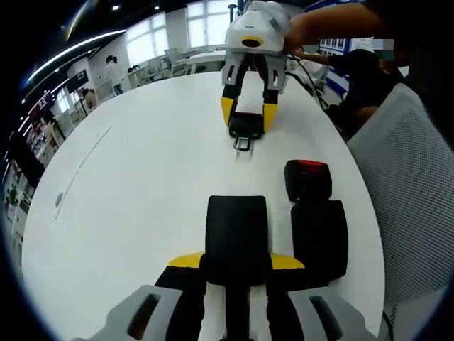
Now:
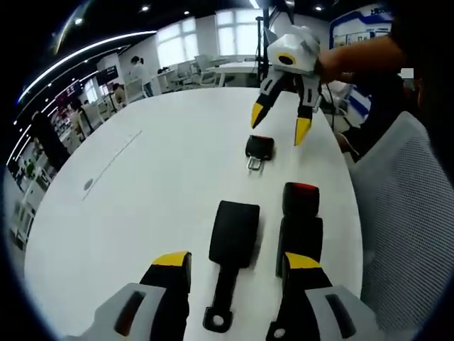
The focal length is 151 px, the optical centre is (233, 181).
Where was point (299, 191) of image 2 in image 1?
[307, 170]
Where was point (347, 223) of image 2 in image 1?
[359, 201]
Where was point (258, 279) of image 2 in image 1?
hidden
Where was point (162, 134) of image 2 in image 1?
[131, 127]
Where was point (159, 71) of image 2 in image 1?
[129, 70]
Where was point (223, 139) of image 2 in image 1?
[200, 121]
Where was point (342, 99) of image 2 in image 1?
[319, 80]
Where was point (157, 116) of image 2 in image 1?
[126, 110]
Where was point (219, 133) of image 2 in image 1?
[195, 116]
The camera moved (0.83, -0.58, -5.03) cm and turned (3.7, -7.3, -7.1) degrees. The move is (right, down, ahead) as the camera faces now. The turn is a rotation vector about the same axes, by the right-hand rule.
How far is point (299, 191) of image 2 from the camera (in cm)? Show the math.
Same point in image 1: (307, 170)
Lens distortion: too large to triangulate
Depth ~ 18.5 cm
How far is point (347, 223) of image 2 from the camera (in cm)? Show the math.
Same point in image 1: (359, 201)
Lens distortion: too large to triangulate
Depth ~ 17.6 cm
